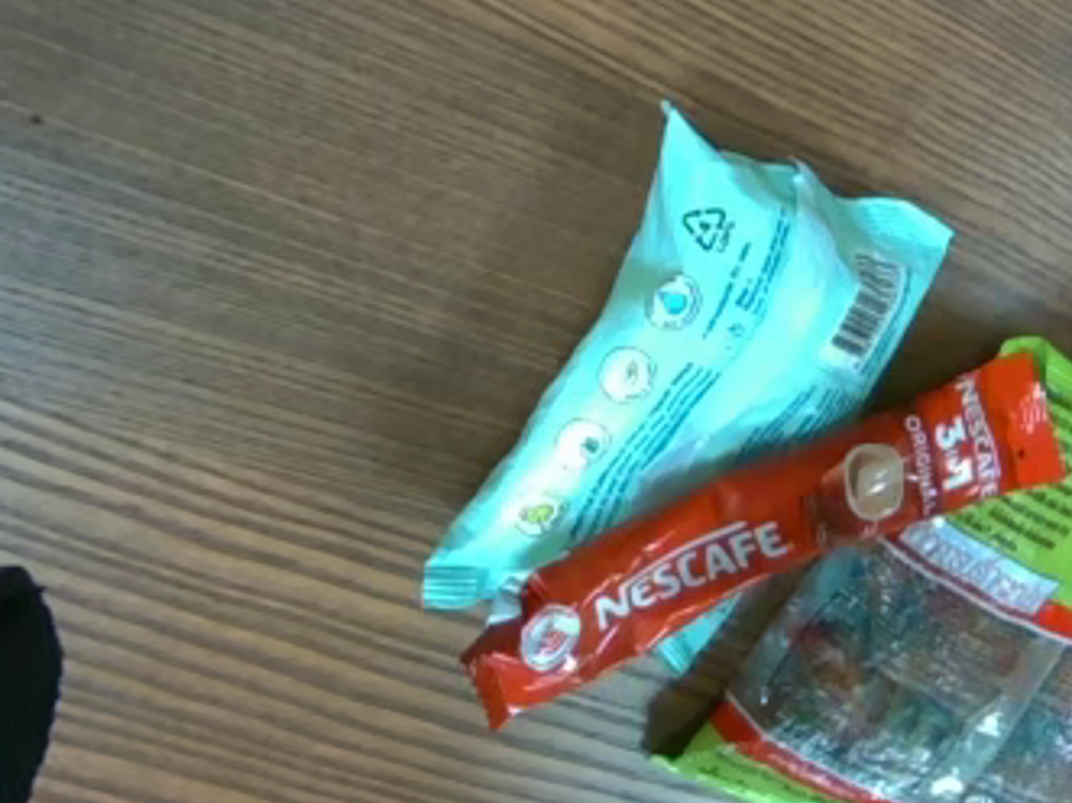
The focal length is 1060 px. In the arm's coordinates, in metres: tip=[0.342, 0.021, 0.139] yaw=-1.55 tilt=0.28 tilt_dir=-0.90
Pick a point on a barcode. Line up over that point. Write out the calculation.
Barcode: pixel (879, 270)
Spot straight below the gripper: (424, 214)
Offset right in the picture ≈ 0.101 m
Offset up in the picture ≈ -0.012 m
Picture right, in the arm's axes = (cos(yaw), sin(yaw)) = (cos(-1.55), sin(-1.55)) = (0.021, -1.000)
Picture up, in the arm's axes = (-sin(yaw), cos(yaw)) = (1.000, 0.021)
Move = offset right * picture right + offset up * picture up = 0.101 * (0.021, -1.000) + (-0.012) * (1.000, 0.021) = (-0.010, -0.101) m
Target = tip + move = (0.342, 0.021) + (-0.010, -0.101) = (0.332, -0.080) m
Distance to move = sqrt((-0.010)^2 + (-0.101)^2) = 0.101 m
Lined up before the move (within 0.02 m)? 0.101 >= 0.02, so no
